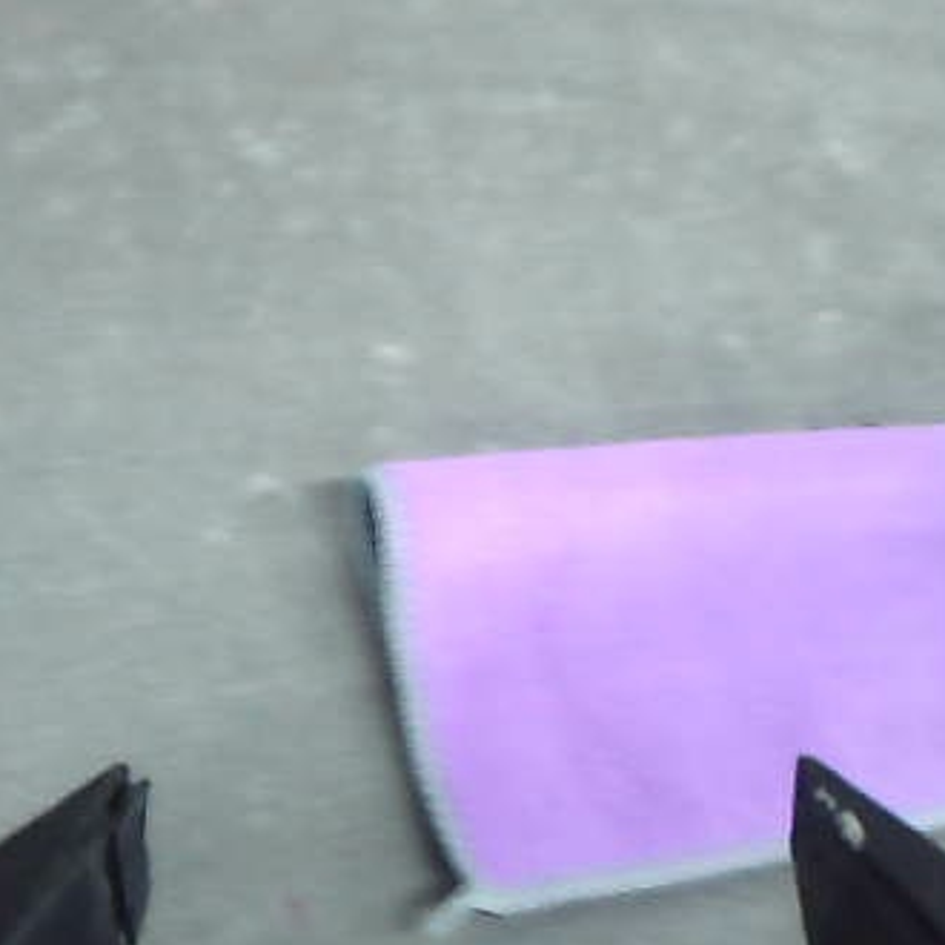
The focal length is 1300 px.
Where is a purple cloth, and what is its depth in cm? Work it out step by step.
Pixel: (631, 625)
Opposite edges: (707, 439), (786, 838)
Span in pixels = √((786 - 707)² + (838 - 439)²) = 407 px
Physical span ≈ 12.5 cm
Distance from the camera = focal length · physical span / span in pixels = 1300 · 12.5 / 407 = 39.9 cm
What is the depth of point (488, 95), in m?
0.490
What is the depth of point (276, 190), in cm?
42.9
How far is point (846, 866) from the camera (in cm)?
10.8
